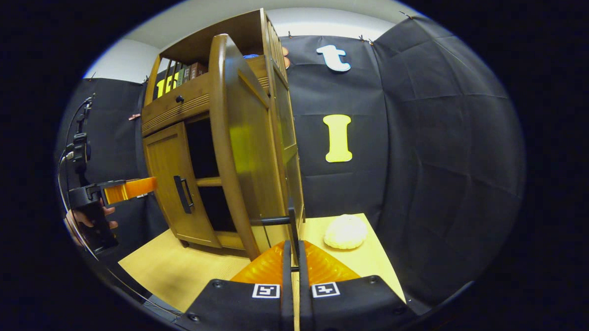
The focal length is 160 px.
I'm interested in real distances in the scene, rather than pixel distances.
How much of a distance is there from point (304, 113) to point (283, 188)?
0.65m

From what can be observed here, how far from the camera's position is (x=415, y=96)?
614 mm

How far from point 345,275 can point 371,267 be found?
1.517 feet

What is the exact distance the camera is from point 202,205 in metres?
0.46

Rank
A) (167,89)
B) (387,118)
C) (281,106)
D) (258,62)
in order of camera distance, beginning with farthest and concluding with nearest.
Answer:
(387,118)
(167,89)
(281,106)
(258,62)

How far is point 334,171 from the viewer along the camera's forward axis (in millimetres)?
943

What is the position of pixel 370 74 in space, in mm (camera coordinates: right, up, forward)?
(544, 737, 856)

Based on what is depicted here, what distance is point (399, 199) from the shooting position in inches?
32.86

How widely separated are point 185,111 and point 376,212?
1256 mm

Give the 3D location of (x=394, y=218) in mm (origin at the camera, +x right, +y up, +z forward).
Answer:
(670, -391, 852)

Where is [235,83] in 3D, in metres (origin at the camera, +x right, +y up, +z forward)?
(-0.053, 0.085, 0.121)

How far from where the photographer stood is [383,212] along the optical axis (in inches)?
38.39

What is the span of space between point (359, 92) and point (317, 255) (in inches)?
42.45

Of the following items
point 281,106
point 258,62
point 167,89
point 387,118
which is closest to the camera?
point 258,62

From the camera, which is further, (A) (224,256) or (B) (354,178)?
(B) (354,178)

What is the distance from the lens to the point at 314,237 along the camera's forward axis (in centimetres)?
56.5

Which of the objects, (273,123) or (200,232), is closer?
(273,123)

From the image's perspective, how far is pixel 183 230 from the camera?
1.590ft

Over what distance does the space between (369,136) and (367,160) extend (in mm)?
173

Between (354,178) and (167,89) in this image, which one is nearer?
(167,89)

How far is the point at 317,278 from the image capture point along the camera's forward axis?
0.07 m

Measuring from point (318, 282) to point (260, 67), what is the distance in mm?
477

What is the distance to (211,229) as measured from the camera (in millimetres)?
475
